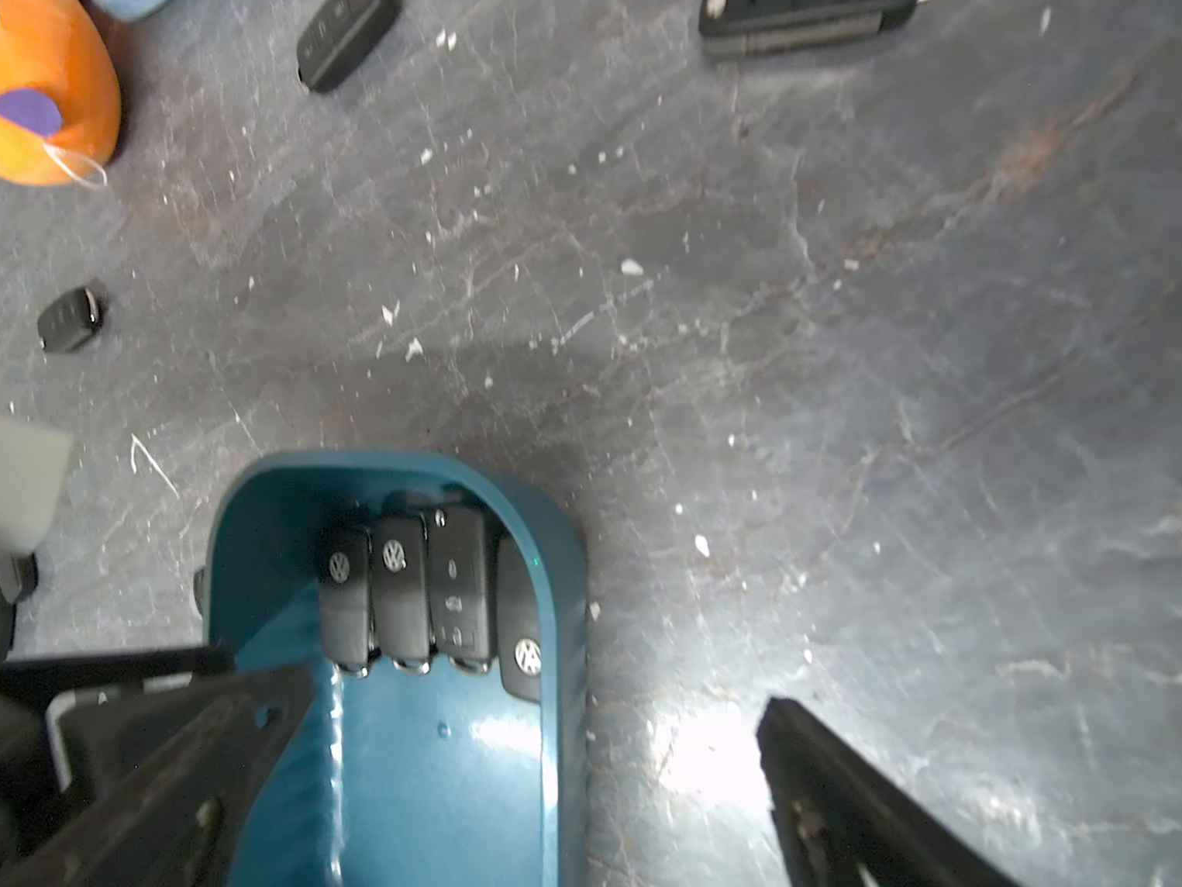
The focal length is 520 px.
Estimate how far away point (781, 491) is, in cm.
18.5
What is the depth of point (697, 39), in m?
0.20
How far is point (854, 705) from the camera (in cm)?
17.3
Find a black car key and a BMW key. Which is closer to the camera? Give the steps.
Black car key: pixel (353, 19), depth: about 26.0 cm
BMW key: pixel (777, 3), depth: about 17.2 cm
Compare the depths: 17.2 < 26.0
Closer: BMW key
